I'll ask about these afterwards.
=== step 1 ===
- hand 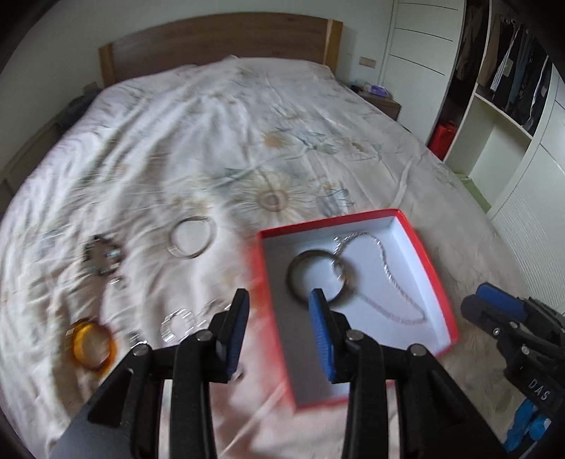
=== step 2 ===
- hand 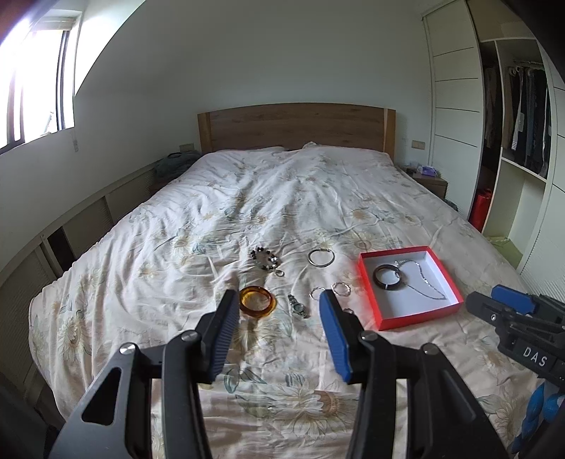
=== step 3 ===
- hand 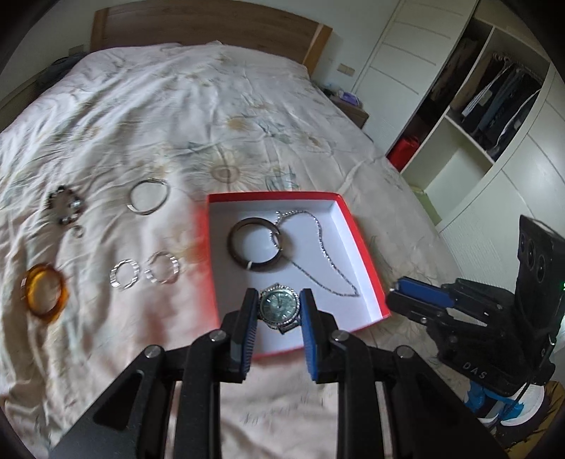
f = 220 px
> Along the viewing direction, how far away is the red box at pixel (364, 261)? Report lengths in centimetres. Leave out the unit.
29.3
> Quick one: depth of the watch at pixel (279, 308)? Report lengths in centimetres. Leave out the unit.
11.3
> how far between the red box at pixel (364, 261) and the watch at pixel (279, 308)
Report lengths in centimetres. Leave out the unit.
21.7
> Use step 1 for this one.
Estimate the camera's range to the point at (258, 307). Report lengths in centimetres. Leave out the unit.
23.4
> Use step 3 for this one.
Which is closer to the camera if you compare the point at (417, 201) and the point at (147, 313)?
point at (147, 313)
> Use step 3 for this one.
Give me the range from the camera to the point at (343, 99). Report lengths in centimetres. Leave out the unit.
152.4
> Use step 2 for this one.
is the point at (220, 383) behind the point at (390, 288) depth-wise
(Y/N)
N
